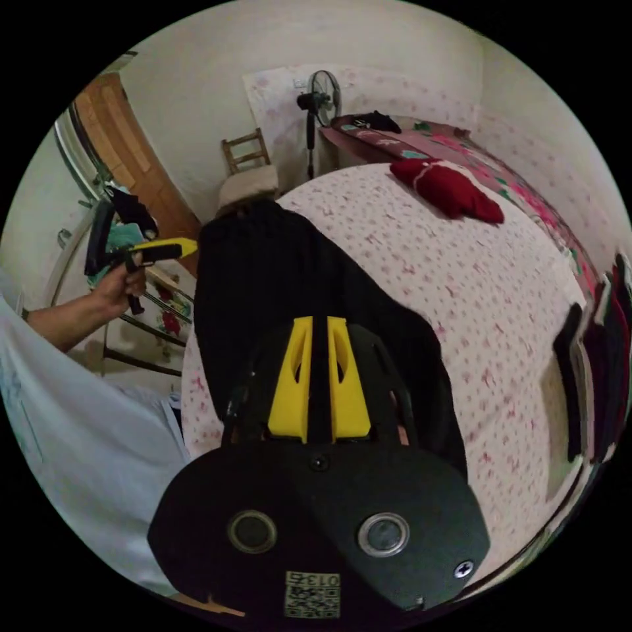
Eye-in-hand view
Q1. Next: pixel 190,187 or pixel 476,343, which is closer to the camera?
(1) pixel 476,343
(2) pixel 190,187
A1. (1) pixel 476,343

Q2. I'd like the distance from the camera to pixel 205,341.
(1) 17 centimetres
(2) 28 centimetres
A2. (2) 28 centimetres

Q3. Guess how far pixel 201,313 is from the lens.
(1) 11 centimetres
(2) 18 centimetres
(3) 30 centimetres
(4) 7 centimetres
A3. (3) 30 centimetres

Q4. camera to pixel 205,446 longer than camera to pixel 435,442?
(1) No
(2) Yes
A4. (2) Yes

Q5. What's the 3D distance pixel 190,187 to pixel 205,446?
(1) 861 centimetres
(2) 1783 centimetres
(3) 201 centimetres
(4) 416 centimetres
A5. (3) 201 centimetres

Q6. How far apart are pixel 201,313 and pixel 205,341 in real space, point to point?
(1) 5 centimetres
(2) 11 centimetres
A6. (1) 5 centimetres

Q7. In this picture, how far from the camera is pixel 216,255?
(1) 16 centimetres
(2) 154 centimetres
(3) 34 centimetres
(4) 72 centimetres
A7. (3) 34 centimetres

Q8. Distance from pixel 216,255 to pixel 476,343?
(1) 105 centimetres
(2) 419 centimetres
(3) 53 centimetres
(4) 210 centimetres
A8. (3) 53 centimetres

